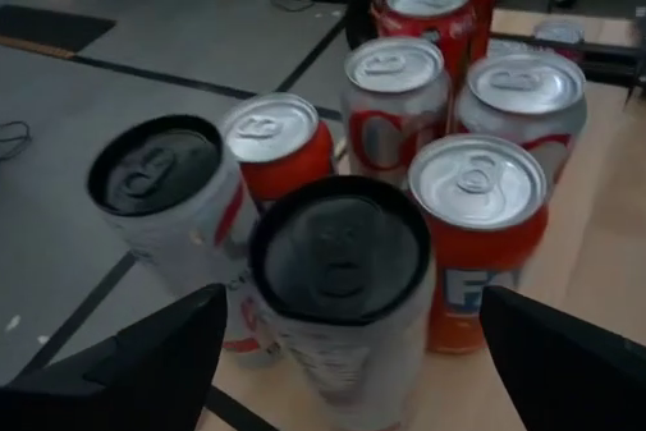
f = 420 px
### If the black-topped can at <342, 262> is nudged a bit to the right in the camera view, does the horizontal gap between it and the red can at <439, 21> shrink?
yes

### With x counting up from the image's left edge, would assigning the red can at <439, 21>'s x to the black-topped can at <342, 262> by mistake give an x that is too large or too small?
too large

